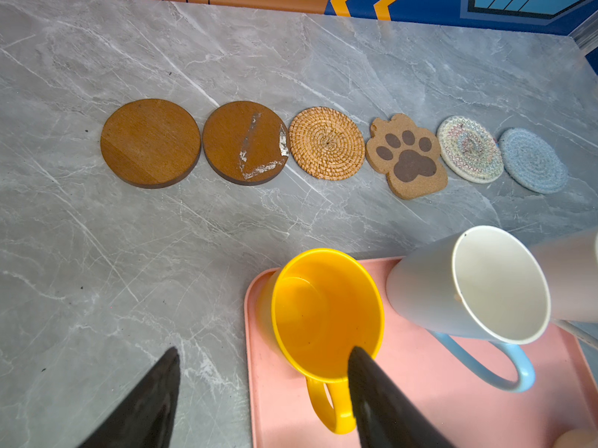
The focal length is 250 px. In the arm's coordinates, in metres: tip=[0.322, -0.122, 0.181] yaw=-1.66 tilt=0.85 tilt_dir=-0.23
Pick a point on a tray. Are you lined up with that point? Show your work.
Tray: at (482, 416)
Where the gripper would land if lowered straight down: (235, 340)
Error right in the image ≈ 0.255 m
Error up in the image ≈ -0.071 m
Image right, in the arm's axes = (cos(yaw), sin(yaw)) = (cos(-1.66), sin(-1.66)) = (-0.089, -0.996)
Image up, in the arm's axes = (-sin(yaw), cos(yaw)) = (0.996, -0.089)
Move = error right × image right + error up × image up = 0.255 × (-0.089, -0.996) + (-0.071) × (0.996, -0.089) = (-0.093, -0.248) m
New position = tip + move = (0.322, -0.122) + (-0.093, -0.248) = (0.229, -0.370) m
Length of the move = √((-0.093)² + (-0.248)²) = 0.265 m
Lined up (within 0.02 m)? 0.265 ≥ 0.02, so no
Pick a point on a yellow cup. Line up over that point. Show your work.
Yellow cup: at (320, 310)
Where the gripper would land if lowered straight down: (235, 340)
Error right in the image ≈ 0.084 m
Error up in the image ≈ 0.026 m
Image right, in the arm's axes = (cos(yaw), sin(yaw)) = (cos(-1.66), sin(-1.66)) = (-0.089, -0.996)
Image up, in the arm's axes = (-sin(yaw), cos(yaw)) = (0.996, -0.089)
Move = error right × image right + error up × image up = 0.084 × (-0.089, -0.996) + 0.026 × (0.996, -0.089) = (0.018, -0.086) m
New position = tip + move = (0.322, -0.122) + (0.018, -0.086) = (0.340, -0.208) m
Length of the move = √(0.018² + (-0.086)²) = 0.088 m
Lined up before moving (within 0.02 m)? 0.088 ≥ 0.02, so no
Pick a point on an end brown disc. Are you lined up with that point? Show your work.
End brown disc: at (151, 131)
Where the gripper would land if lowered straight down: (235, 340)
Error right in the image ≈ -0.106 m
Error up in the image ≈ 0.211 m
Image right, in the arm's axes = (cos(yaw), sin(yaw)) = (cos(-1.66), sin(-1.66)) = (-0.089, -0.996)
Image up, in the arm's axes = (-sin(yaw), cos(yaw)) = (0.996, -0.089)
Move = error right × image right + error up × image up = -0.106 × (-0.089, -0.996) + 0.211 × (0.996, -0.089) = (0.220, 0.087) m
New position = tip + move = (0.322, -0.122) + (0.220, 0.087) = (0.542, -0.035) m
Length of the move = √(0.220² + 0.087²) = 0.237 m
Lined up (within 0.02 m)? 0.237 ≥ 0.02, so no
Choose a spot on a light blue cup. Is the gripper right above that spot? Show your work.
Light blue cup: at (469, 288)
Where the gripper would land if lowered straight down: (235, 340)
Error right in the image ≈ 0.224 m
Error up in the image ≈ 0.043 m
Image right, in the arm's axes = (cos(yaw), sin(yaw)) = (cos(-1.66), sin(-1.66)) = (-0.089, -0.996)
Image up, in the arm's axes = (-sin(yaw), cos(yaw)) = (0.996, -0.089)
Move = error right × image right + error up × image up = 0.224 × (-0.089, -0.996) + 0.043 × (0.996, -0.089) = (0.023, -0.227) m
New position = tip + move = (0.322, -0.122) + (0.023, -0.227) = (0.345, -0.349) m
Length of the move = √(0.023² + (-0.227)²) = 0.228 m
Lined up (within 0.02 m)? 0.228 ≥ 0.02, so no
